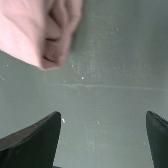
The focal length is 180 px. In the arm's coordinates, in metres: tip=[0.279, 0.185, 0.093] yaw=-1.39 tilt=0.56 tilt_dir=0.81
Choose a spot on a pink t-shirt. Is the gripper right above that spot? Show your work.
Pink t-shirt: at (31, 22)
Going straight down, the gripper lands at: (126, 82)
Gap right in the picture ≈ -0.084 m
Gap up in the picture ≈ 0.069 m
Picture right, in the arm's axes = (cos(yaw), sin(yaw)) = (cos(-1.39), sin(-1.39)) = (0.180, -0.984)
Picture up, in the arm's axes = (-sin(yaw), cos(yaw)) = (0.984, 0.180)
Move = gap right × picture right + gap up × picture up = -0.084 × (0.180, -0.984) + 0.069 × (0.984, 0.180) = (0.053, 0.095) m
Target = tip + move = (0.279, 0.185) + (0.053, 0.095) = (0.332, 0.280) m
Distance to move = √(0.053² + 0.095²) = 0.109 m
Lined up (within 0.02 m)? 0.109 ≥ 0.02, so no
